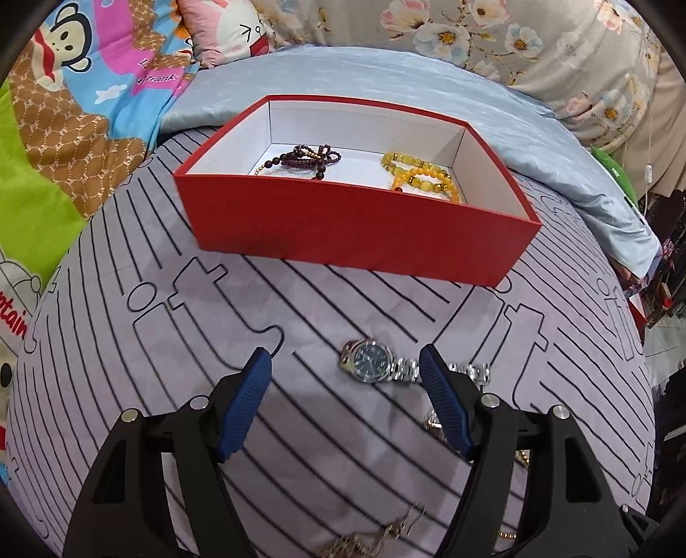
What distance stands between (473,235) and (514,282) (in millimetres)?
82

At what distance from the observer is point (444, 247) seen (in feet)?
0.49

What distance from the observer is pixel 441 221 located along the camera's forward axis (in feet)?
0.44

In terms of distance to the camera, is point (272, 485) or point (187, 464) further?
point (272, 485)

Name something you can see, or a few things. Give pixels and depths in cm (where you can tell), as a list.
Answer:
- red box [356, 223]: 14.3 cm
- yellow bead bracelet [418, 174]
- silver watch [371, 365]: 13.3 cm
- dark bead bracelet [311, 157]
- pale blue quilt [493, 112]: 43.5 cm

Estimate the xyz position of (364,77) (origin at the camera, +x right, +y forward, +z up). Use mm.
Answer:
(43, 428, 414)

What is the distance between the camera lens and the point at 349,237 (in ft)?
0.50

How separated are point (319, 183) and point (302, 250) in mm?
54

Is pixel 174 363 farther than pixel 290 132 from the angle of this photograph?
No

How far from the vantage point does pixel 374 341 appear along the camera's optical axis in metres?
0.14

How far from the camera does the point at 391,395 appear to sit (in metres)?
0.13

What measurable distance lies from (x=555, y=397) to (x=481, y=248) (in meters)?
0.12

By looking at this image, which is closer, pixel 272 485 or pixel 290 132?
pixel 272 485

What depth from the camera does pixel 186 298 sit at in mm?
151

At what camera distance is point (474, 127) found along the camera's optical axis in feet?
1.01

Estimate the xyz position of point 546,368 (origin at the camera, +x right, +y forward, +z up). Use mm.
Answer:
(145, 139, -64)

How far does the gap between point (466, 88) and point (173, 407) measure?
36.76 inches

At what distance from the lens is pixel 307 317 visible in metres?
0.15
